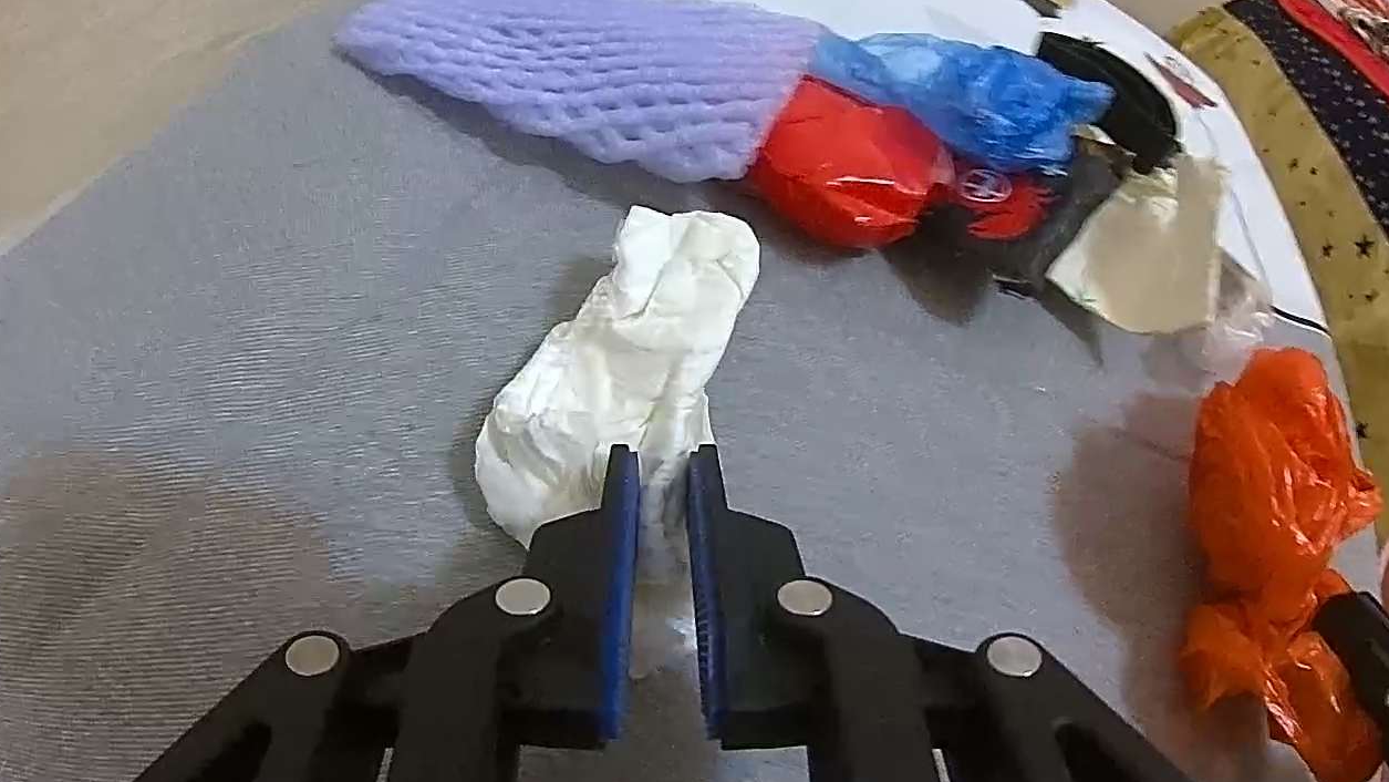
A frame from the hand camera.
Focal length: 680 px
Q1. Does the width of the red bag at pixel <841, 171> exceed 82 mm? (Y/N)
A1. N

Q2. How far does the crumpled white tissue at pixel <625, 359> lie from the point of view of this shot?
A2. It's 13.6 cm away.

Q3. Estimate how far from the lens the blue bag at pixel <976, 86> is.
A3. 19.6 cm from the camera.

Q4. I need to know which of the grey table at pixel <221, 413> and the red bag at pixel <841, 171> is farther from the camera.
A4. The red bag.

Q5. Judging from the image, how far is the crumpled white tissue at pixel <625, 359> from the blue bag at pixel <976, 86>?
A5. The distance is about 14.6 cm.

